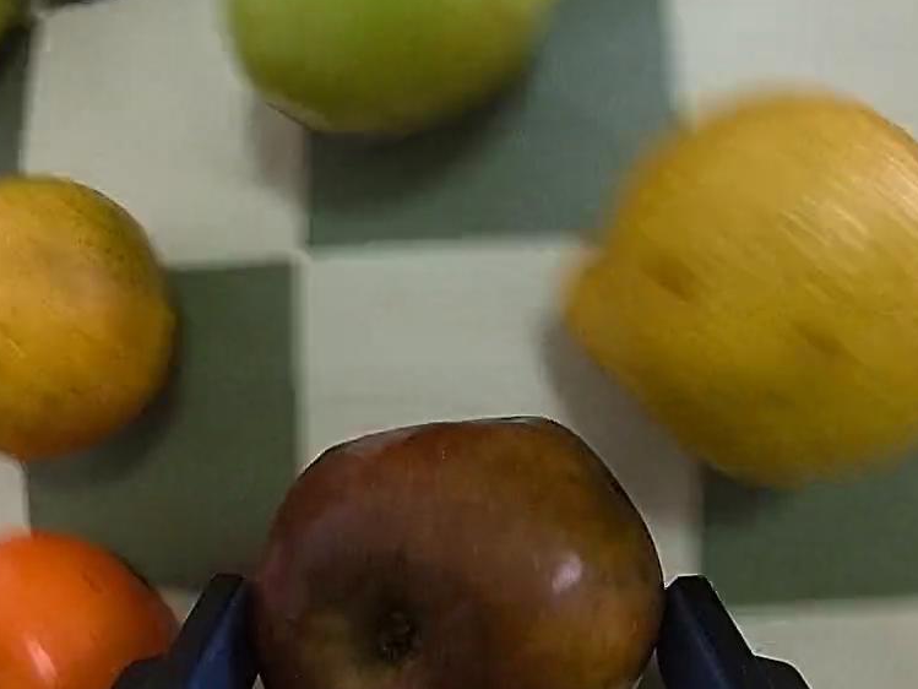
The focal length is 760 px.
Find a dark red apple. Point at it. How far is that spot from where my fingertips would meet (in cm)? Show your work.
Where the fingertips would meet: at (463, 601), depth ~ 12.9 cm
Dark red apple: at (459, 587), depth ~ 8.9 cm
Forward = object depth - fingertip depth = 8.9 - 12.9 = -4.0 cm
Right of the fingertips ~ -0.1 cm
Down from the fingertips ~ -1.3 cm
Straight-line distance = sqrt(forward**2 + right**2 + down**2) = sqrt((-4.0)**2 + (-0.1)**2 + (-1.3)**2) = 4.2 cm
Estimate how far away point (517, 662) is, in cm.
8.7
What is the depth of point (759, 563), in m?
0.140
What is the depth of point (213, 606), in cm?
10.3
